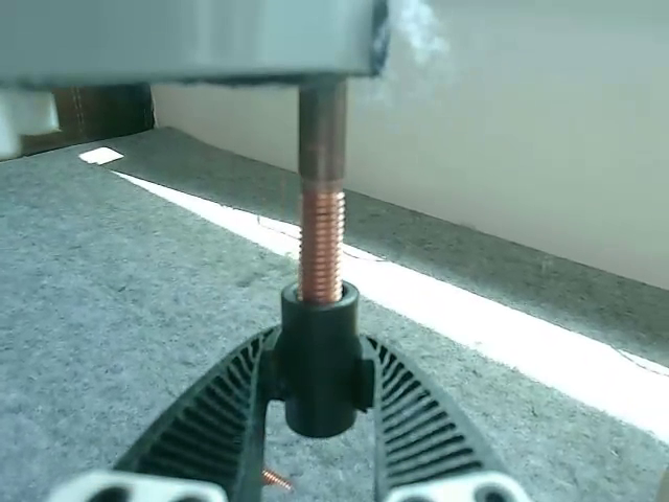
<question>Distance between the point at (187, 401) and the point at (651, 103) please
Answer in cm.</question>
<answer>42.1 centimeters</answer>
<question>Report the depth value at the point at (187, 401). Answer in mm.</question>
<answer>93 millimeters from the camera.</answer>
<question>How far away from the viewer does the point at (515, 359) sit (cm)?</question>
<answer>33.0 centimeters from the camera.</answer>
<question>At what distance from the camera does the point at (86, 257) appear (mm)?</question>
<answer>412 millimeters, roughly.</answer>
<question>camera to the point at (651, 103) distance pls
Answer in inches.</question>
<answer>That's 14.8 inches.</answer>
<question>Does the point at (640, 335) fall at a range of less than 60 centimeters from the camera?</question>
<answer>yes</answer>
